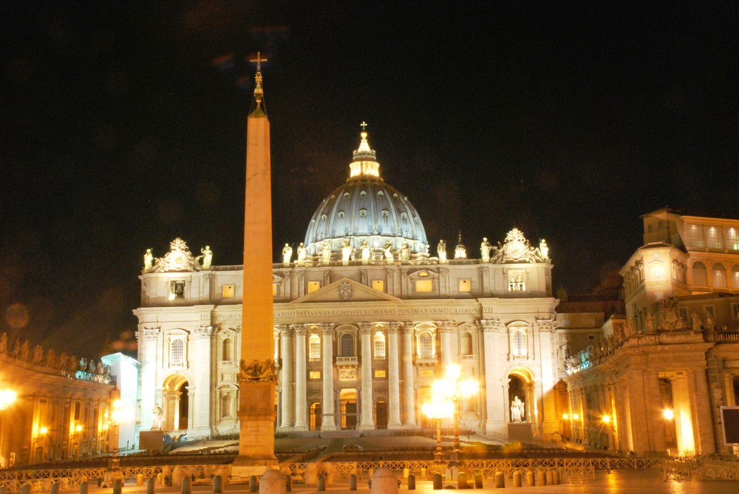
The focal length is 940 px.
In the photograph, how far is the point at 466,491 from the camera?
31.6m

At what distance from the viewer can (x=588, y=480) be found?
37.9m

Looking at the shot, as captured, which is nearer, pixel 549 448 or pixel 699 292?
pixel 549 448

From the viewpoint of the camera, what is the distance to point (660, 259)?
75.6m

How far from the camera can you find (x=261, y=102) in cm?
3834

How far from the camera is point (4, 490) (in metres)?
31.8

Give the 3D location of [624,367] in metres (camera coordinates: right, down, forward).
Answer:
(14.80, 6.98, 54.78)

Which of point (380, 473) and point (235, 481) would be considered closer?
point (380, 473)

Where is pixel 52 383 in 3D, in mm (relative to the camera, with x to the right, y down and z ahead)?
(-21252, 9175, 63406)

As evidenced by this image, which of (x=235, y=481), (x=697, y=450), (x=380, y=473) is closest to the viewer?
(x=380, y=473)

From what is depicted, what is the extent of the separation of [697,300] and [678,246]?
52.8 ft

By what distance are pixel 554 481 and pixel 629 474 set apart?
6.49 metres

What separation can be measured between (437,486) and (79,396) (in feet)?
145

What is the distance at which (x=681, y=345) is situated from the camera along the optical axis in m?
49.4

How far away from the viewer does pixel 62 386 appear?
65.8 m

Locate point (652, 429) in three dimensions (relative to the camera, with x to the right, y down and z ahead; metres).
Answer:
(15.25, 9.82, 50.84)

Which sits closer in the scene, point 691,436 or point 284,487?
point 284,487

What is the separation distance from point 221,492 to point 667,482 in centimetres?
1625

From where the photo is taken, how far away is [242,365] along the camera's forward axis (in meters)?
35.1

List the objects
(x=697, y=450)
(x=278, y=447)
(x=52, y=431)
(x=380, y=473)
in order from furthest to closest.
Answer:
1. (x=278, y=447)
2. (x=52, y=431)
3. (x=697, y=450)
4. (x=380, y=473)

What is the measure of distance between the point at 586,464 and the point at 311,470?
14.5 metres

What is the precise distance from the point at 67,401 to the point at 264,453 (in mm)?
36754

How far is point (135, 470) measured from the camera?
139 feet
